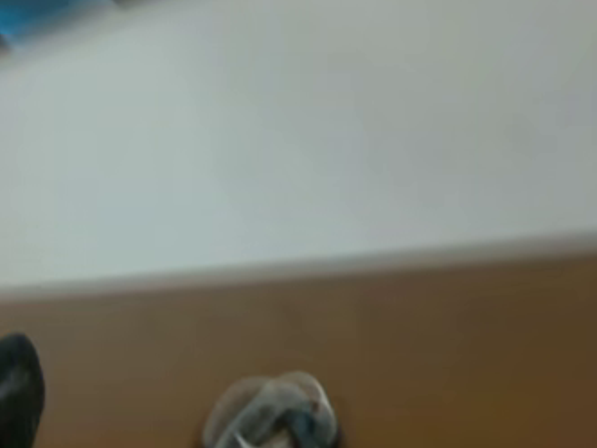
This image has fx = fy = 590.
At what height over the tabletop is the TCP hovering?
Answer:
24.3 cm
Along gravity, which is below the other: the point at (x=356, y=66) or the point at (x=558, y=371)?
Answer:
the point at (x=558, y=371)
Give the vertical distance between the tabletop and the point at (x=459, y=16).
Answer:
25.6 cm
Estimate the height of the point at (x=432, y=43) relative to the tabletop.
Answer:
23.8 cm
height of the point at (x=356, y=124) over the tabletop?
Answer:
17.5 cm
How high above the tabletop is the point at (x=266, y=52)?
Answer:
27.6 cm
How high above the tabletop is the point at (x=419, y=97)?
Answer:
18.8 cm
